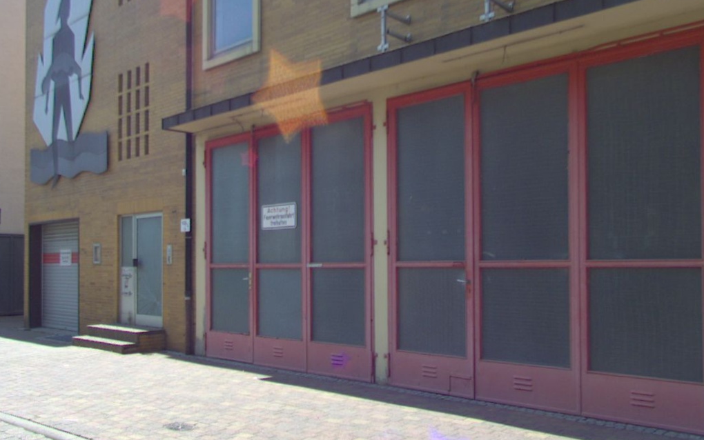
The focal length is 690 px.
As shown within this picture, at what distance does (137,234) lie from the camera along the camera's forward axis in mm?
12548

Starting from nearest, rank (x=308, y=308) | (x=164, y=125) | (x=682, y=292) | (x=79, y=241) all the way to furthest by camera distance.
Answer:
(x=682, y=292) < (x=308, y=308) < (x=164, y=125) < (x=79, y=241)

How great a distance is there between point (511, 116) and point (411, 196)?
1480 mm

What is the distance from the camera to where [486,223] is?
25.0 ft

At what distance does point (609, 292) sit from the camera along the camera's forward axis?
22.1 feet

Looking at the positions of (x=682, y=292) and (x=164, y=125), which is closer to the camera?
(x=682, y=292)

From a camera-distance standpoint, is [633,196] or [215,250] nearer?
[633,196]

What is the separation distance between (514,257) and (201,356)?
5745 millimetres

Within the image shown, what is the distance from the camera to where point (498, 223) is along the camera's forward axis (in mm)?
7509

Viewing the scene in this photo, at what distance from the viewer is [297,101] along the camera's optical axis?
937 cm

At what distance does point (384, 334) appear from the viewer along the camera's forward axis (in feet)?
27.7

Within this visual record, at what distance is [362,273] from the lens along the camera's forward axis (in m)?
8.75

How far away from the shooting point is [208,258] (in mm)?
10898

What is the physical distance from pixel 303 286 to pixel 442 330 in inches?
89.4

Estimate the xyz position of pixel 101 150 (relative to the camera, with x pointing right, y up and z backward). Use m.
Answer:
(-4.98, 1.35, -13.36)

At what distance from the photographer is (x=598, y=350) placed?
22.3ft

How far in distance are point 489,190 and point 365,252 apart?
1.86 metres

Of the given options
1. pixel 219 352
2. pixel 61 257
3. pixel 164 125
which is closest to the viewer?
pixel 219 352

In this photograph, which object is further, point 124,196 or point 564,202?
point 124,196

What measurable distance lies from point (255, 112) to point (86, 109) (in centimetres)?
574

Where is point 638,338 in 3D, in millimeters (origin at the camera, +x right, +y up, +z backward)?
(2574, -1055, -6489)

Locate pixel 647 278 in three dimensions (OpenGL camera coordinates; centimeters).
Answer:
(264, -52, -647)

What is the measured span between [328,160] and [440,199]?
6.10 feet
